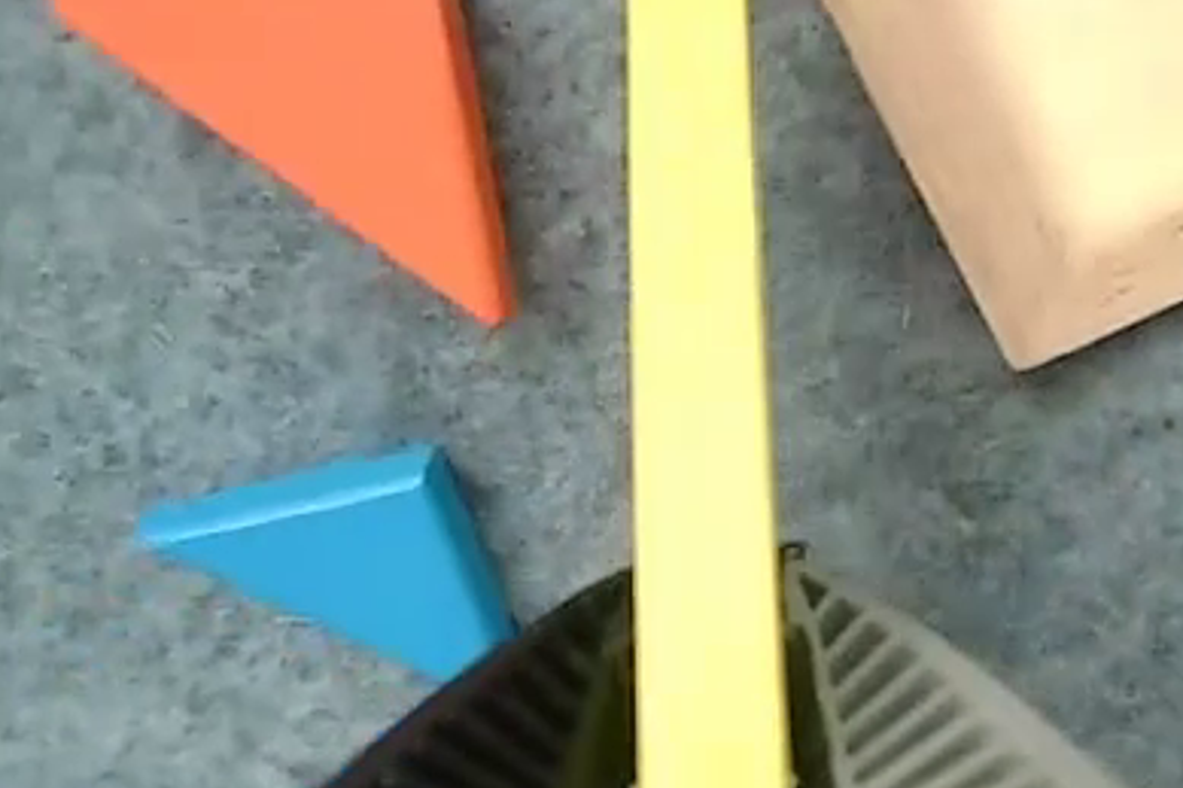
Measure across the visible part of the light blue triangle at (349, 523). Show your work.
True span ~ 2.1 cm
Edges: (307, 621), (380, 454)
Span in pixels = sqrt((380 - 307)**2 + (621 - 454)**2) = 182 px
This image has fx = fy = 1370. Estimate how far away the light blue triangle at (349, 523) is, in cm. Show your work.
Depth = focal length * true span / span in pixels = 1370 * 2.1 / 182 = 15.8 cm
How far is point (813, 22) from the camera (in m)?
0.13
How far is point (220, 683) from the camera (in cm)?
16.9
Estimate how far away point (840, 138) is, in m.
0.14
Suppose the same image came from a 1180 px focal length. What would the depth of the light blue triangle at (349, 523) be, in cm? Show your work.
Depth = focal length * true span / span in pixels = 1180 * 2.1 / 182 = 13.6 cm
